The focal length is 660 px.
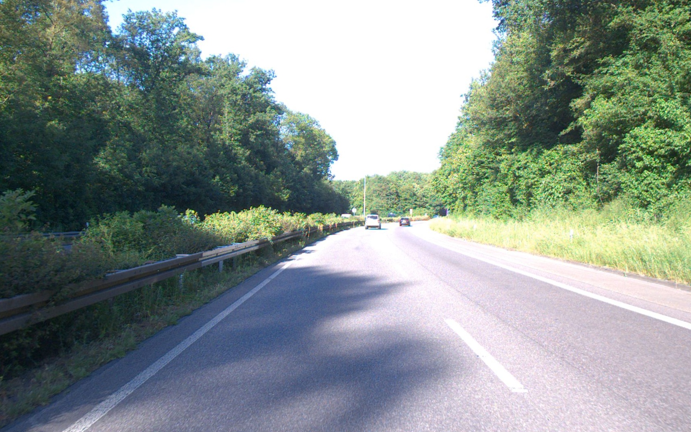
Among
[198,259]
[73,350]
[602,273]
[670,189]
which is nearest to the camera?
[73,350]

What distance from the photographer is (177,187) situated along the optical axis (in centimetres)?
6961

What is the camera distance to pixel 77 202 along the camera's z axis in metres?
48.6

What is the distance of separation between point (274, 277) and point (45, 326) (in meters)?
9.41

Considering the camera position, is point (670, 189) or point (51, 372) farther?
point (670, 189)

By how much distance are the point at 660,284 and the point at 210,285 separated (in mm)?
10763

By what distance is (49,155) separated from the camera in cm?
4058

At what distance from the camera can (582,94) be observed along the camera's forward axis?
111 ft

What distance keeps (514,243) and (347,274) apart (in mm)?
18531

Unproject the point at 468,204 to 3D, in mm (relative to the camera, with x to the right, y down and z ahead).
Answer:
(14619, -1273, 77485)

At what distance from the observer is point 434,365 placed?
6832mm

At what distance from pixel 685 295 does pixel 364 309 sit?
24.0 feet

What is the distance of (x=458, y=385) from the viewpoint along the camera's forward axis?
6.10 meters

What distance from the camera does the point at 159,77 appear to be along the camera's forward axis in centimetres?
8019

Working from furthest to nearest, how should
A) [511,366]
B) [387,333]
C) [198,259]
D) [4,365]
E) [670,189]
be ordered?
1. [670,189]
2. [198,259]
3. [387,333]
4. [511,366]
5. [4,365]

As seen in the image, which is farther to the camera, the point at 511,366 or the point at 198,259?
the point at 198,259

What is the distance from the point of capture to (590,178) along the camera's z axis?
3465 cm

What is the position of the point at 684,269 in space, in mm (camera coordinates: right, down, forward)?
(8495, 1275, 16243)

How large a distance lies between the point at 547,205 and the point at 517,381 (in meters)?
36.5

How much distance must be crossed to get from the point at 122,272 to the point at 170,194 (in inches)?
2447

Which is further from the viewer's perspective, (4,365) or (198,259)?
(198,259)

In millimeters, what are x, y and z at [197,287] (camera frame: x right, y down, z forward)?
(-2921, 1357, 13025)

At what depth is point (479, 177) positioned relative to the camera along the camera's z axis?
224ft
